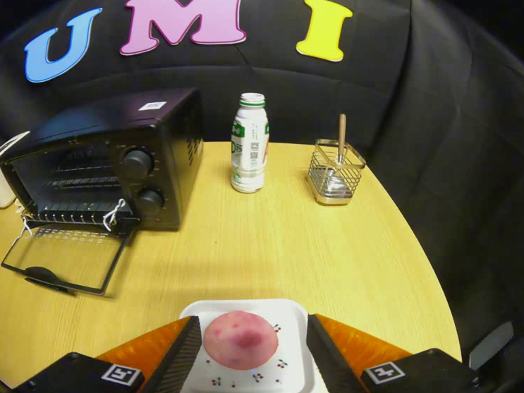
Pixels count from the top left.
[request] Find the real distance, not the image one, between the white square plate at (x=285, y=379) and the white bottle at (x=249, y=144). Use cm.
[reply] 38.5 cm
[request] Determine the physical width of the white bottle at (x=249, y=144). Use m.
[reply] 0.061 m
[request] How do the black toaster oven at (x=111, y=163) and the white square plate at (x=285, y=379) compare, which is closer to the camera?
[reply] The white square plate
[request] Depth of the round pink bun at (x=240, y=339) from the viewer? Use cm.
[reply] 23.5 cm
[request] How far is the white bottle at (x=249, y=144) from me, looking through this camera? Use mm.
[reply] 358 mm
